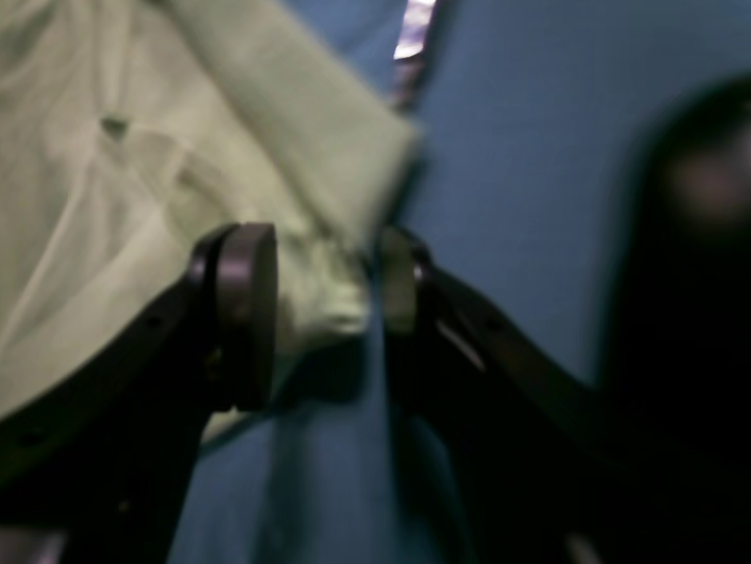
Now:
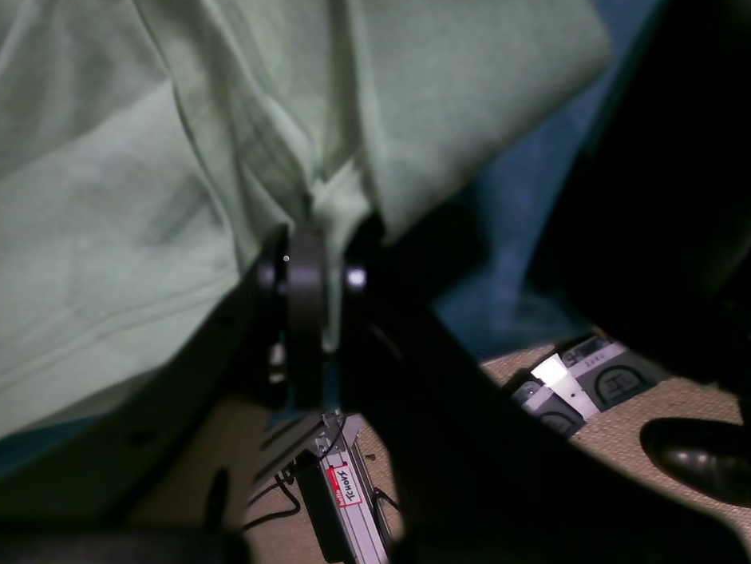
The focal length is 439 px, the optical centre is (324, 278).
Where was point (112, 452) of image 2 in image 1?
on the gripper
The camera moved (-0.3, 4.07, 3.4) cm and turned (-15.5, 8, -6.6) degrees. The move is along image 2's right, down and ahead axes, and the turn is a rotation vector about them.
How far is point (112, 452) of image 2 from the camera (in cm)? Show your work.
Match in image 1: it moves with the camera, so can't triangulate
Depth ≈ 5.4 cm
